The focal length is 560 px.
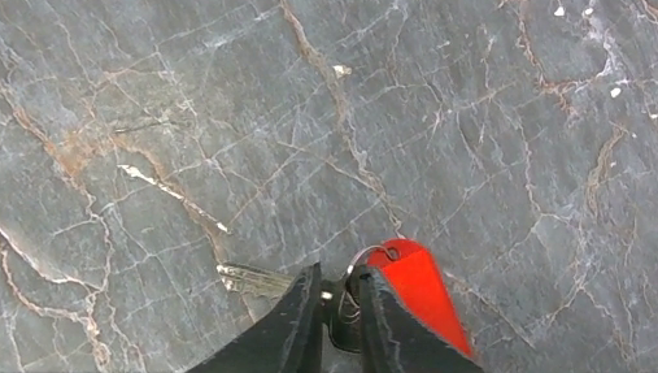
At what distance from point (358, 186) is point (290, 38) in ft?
0.153

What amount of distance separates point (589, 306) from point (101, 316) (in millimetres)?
142

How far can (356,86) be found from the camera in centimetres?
16.5

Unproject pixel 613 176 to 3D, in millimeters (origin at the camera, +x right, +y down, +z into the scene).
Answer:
(90, -3, 175)

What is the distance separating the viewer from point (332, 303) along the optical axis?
0.154 metres

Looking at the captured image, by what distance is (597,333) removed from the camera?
0.168m

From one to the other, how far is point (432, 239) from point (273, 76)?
6.6cm

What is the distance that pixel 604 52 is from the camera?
17.9 cm

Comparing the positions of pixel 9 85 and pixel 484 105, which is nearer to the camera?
pixel 9 85

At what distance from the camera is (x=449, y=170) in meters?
0.166

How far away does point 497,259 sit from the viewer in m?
0.166

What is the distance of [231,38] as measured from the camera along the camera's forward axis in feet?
0.528

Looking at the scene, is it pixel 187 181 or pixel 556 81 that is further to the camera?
pixel 556 81

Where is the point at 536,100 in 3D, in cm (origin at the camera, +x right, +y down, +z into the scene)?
(6.5, -2.6, 17.3)

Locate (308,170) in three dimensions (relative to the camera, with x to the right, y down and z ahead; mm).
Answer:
(-6, -4, 160)

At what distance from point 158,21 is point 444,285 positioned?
110mm

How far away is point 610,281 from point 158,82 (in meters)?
0.147

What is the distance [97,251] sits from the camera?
0.488 feet

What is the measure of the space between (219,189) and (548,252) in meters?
0.100

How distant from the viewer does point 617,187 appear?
174 mm
